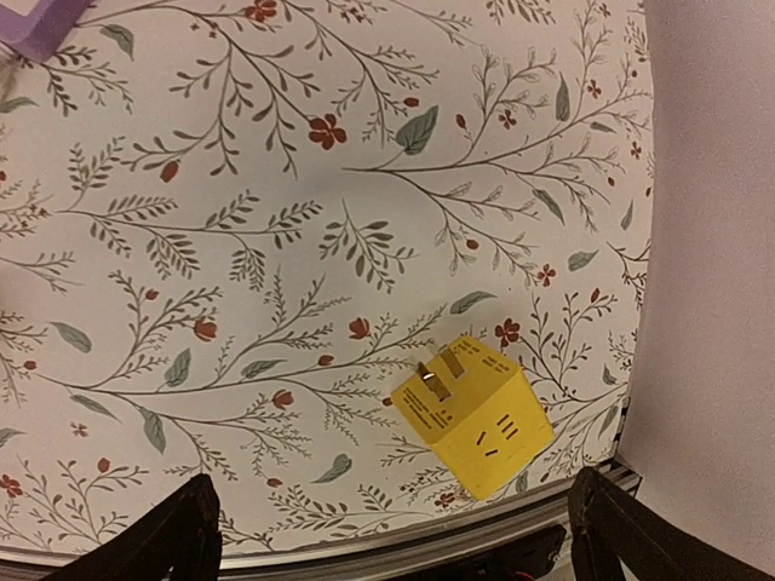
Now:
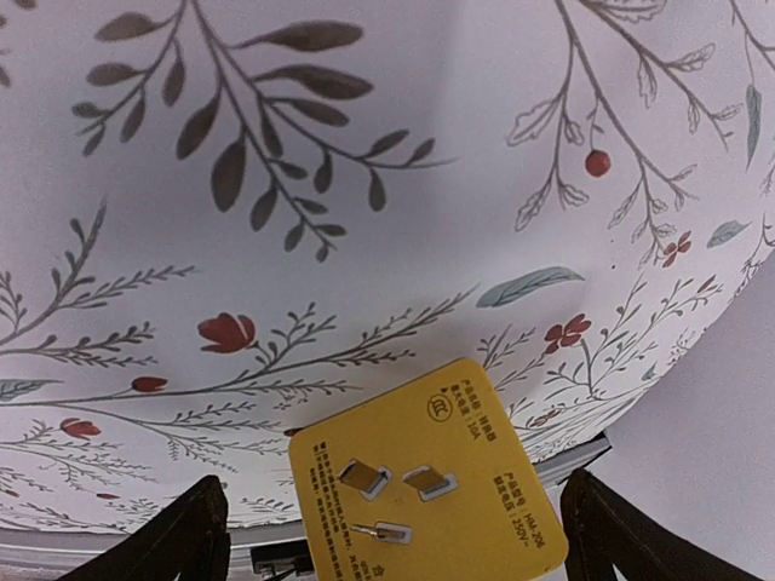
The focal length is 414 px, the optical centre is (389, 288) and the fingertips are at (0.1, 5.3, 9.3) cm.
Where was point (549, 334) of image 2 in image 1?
[496, 332]
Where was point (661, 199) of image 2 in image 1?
[515, 251]
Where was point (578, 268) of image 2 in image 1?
[490, 291]
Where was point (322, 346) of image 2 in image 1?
[394, 336]
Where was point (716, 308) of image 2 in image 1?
[627, 314]
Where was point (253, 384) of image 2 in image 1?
[369, 359]
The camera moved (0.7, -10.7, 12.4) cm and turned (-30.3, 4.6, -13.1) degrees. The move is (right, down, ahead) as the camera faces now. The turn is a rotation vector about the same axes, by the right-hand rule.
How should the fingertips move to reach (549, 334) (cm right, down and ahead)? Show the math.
In image 1: (496, 332)
Lens distortion: small
With the camera's turn undone = (496, 332) rotated by (30.3, -4.6, 13.1) degrees = (480, 127)
Parallax in y = 127 - 334 = -207 px
Pixels from centre = 127 - 288 = -161 px
Depth = (focal length * move down - pixels from centre * move ahead) / parallax = (414 * (-10.7) - (-161) * 12.4) / (-207) = (-4429.8 - (-1996.4)) / (-207) = -2433.4 / (-207) = 11.8 cm
Right of the camera ≈ 4.8 cm
Down from the camera ≈ 1.4 cm
From the fingertips = (right, down, depth) - fingertips = (4.8, 1.4, 11.8) - (0.1, 5.3, 9.3) = (4.7, -3.9, 2.5) cm
Between the fingers? no
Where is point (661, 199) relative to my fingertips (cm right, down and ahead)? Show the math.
In image 1: (515, 251)
Lens distortion: too large to triangulate
Depth by eye ≈ 8.8 cm
Right of the camera ≈ 6.9 cm
Down from the camera ≈ -2.3 cm
From the fingertips = (right, down, depth) - fingertips = (6.9, -2.3, 8.8) - (0.1, 5.3, 9.3) = (6.8, -7.6, -0.5) cm
Between the fingers? no
